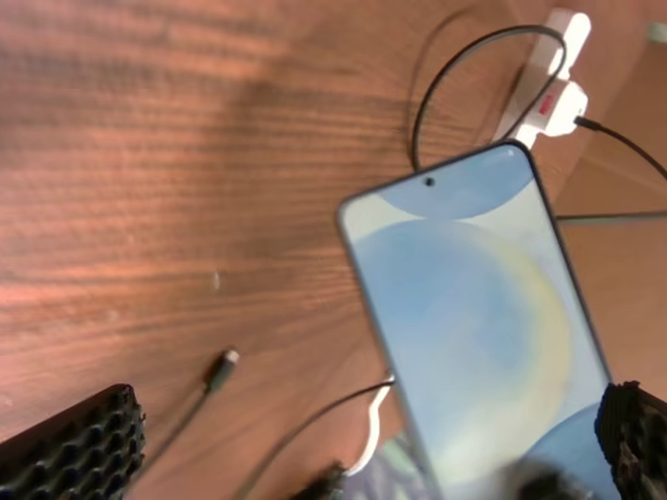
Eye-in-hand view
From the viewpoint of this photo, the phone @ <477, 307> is 16.2 cm away.
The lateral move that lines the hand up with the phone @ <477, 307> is 4.2 cm right.
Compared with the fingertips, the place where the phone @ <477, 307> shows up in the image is higher.
